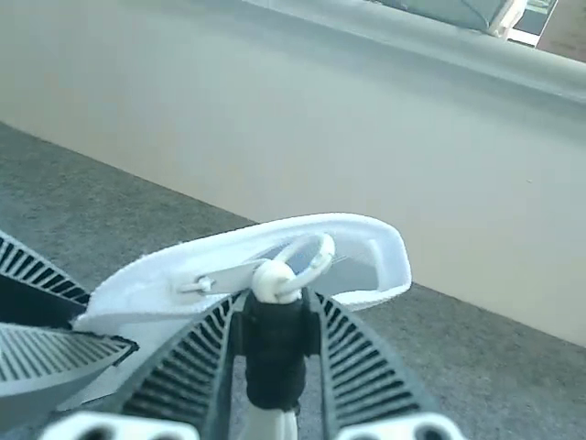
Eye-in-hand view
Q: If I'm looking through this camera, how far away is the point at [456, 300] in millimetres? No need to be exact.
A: 552
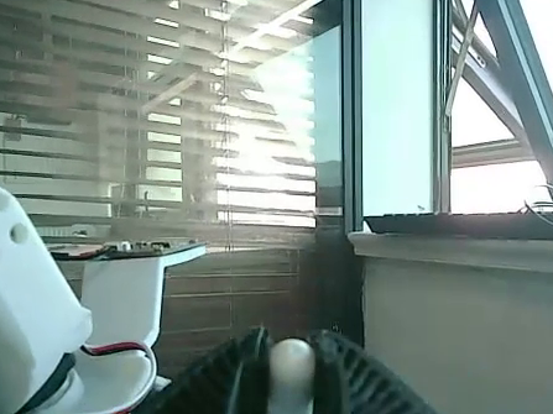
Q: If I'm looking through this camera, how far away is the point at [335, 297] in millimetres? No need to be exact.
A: 819
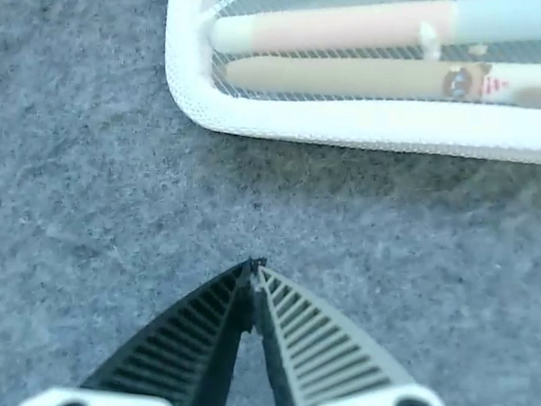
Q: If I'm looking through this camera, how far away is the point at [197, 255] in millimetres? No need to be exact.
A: 144
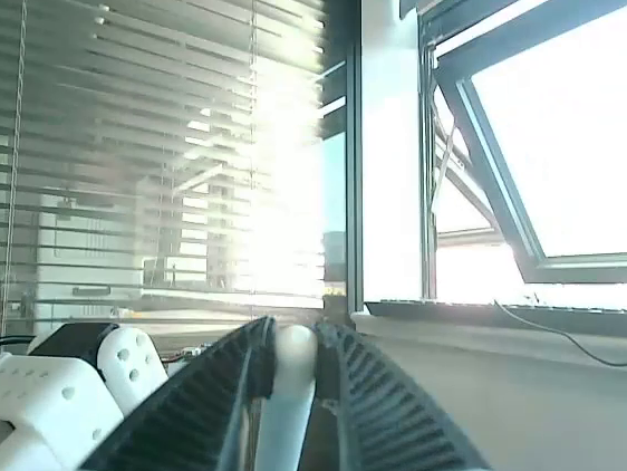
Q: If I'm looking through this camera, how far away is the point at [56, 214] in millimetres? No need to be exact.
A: 688
